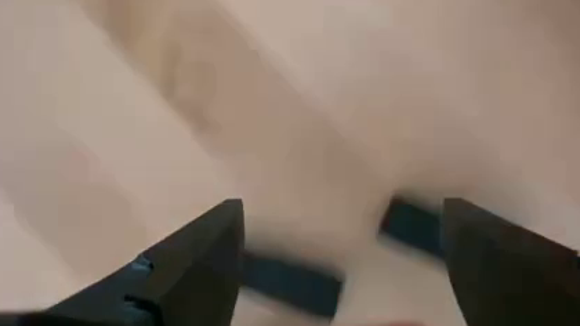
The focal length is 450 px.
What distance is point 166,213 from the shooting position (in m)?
0.209

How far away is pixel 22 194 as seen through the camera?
8.77 inches

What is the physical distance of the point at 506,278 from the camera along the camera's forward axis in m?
0.076

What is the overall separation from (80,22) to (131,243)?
10.6 cm

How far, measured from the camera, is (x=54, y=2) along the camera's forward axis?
210 millimetres

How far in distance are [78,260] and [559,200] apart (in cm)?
21.7

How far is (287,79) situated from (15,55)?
13.4 centimetres

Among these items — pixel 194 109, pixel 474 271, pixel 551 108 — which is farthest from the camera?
pixel 194 109

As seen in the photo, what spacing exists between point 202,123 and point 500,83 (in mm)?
127

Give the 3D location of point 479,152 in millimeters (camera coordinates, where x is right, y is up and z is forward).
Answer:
(77, 4, 181)

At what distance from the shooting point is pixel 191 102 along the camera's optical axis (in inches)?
7.96

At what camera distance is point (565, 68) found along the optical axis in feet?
0.564

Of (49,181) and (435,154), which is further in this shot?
(49,181)

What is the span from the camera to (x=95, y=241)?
21.8 cm

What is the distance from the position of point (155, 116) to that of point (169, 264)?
145mm

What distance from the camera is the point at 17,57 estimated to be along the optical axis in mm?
216

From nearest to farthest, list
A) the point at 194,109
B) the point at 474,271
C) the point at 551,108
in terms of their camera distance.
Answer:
1. the point at 474,271
2. the point at 551,108
3. the point at 194,109

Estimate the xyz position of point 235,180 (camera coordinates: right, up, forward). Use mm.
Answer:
(-24, -7, 202)

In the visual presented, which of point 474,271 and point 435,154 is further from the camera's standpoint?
point 435,154

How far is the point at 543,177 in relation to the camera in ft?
0.582

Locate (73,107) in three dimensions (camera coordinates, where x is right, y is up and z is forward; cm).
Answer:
(-10.2, 2.7, 21.3)

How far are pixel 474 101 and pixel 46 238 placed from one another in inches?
8.17

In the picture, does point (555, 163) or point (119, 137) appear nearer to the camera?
point (555, 163)
